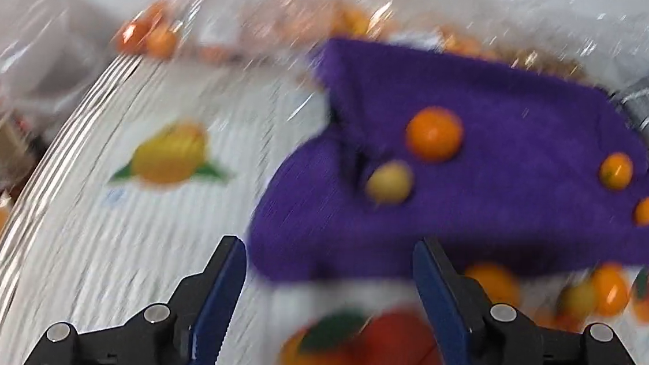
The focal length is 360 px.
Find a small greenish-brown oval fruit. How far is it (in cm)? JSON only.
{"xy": [388, 186], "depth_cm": 20.9}
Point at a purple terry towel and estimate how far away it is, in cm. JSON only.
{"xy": [523, 199], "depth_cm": 23.4}
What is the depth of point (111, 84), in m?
0.29
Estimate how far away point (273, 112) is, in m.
0.28
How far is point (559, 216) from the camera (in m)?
0.23
